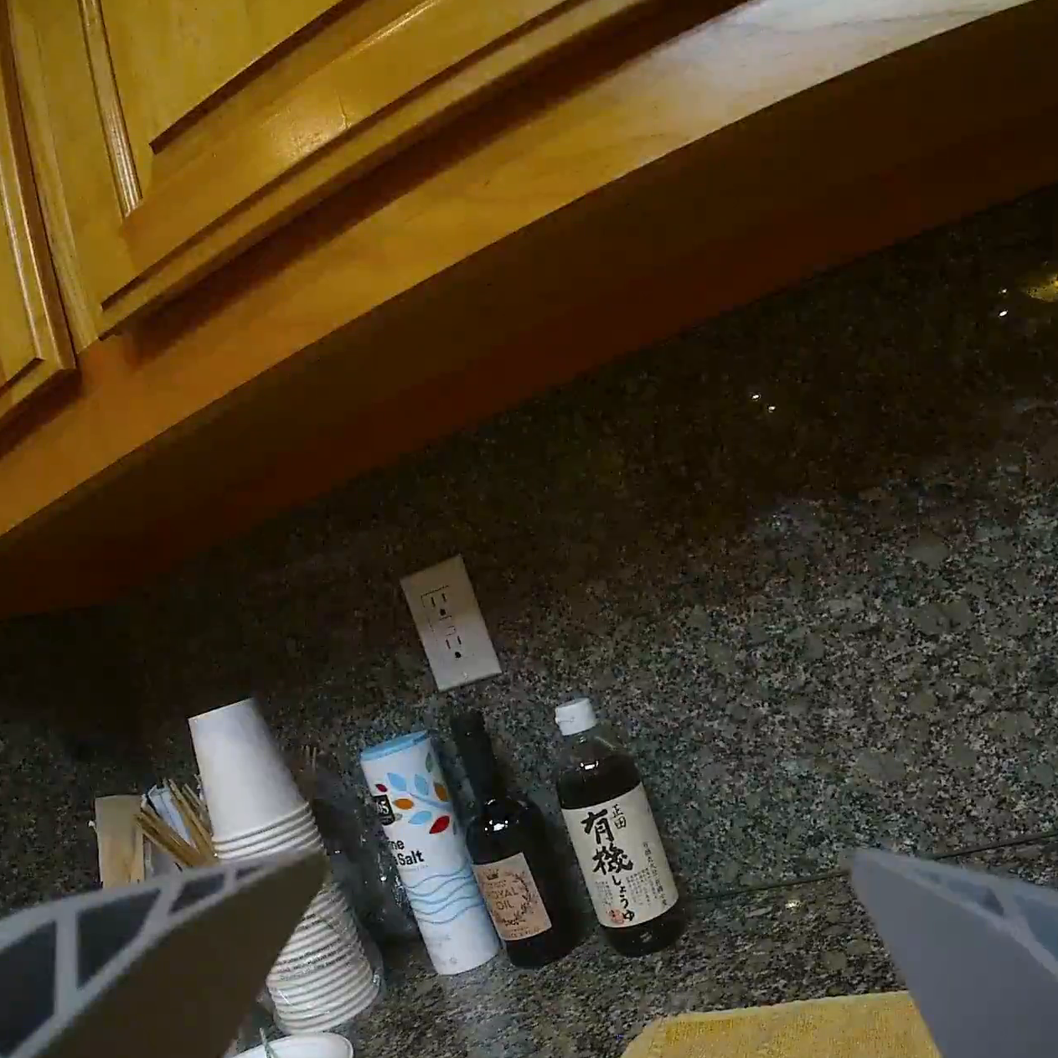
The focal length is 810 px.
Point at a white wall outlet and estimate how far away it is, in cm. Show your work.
Location: (440, 596)
Edge pixels: (429, 566), (470, 680)
Apparent size = √((470 − 429)² + (680 − 566)²) = 121 px
Physical size ≈ 11.1 cm
Depth = focal length × physical size ÷ apparent size = 810 × 11.1 ÷ 121 = 74.3 cm
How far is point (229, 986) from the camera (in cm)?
8.9
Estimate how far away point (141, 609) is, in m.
0.875
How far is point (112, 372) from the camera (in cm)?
47.5
